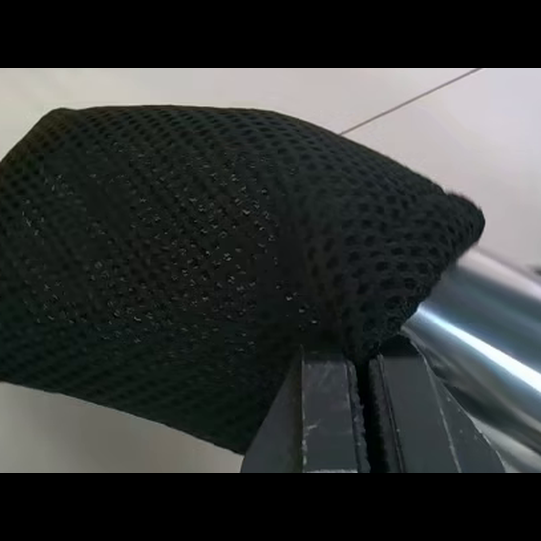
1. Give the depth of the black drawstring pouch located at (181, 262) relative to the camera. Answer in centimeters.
11.1
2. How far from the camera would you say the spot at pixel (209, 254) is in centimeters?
11.0
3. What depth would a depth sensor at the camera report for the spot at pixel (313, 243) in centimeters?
10.0
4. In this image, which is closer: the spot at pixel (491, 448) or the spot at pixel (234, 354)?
spot at pixel (491, 448)
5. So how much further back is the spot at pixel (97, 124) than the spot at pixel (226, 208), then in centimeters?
2.6
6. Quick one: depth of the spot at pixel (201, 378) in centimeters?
10.6
